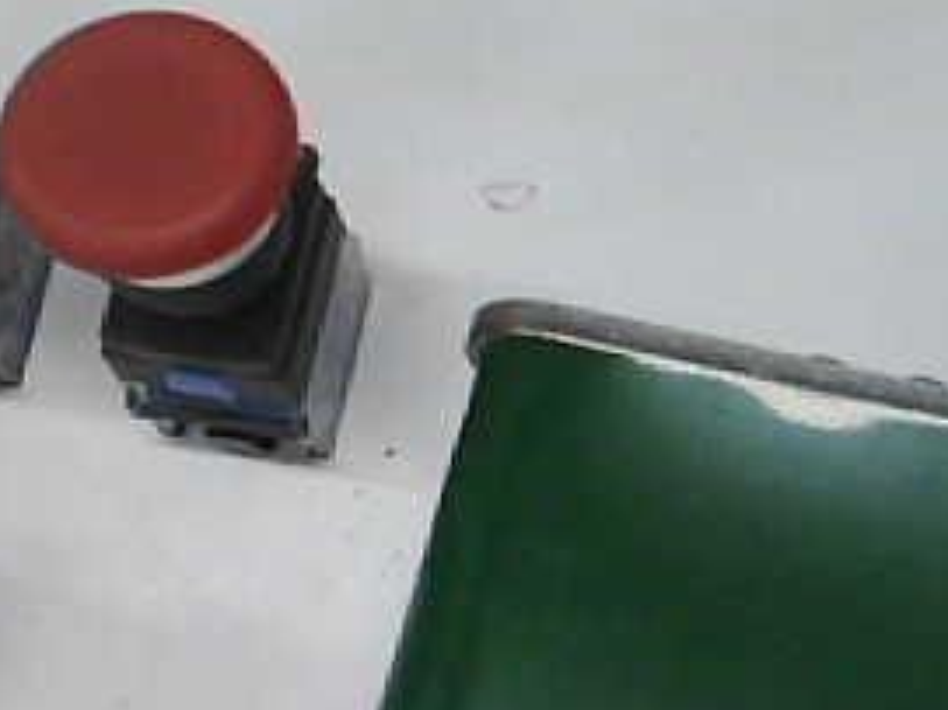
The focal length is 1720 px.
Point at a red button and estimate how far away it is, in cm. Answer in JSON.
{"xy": [148, 134], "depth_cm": 22.4}
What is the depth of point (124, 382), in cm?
26.7
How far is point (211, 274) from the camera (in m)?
0.230
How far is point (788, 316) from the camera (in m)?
0.297
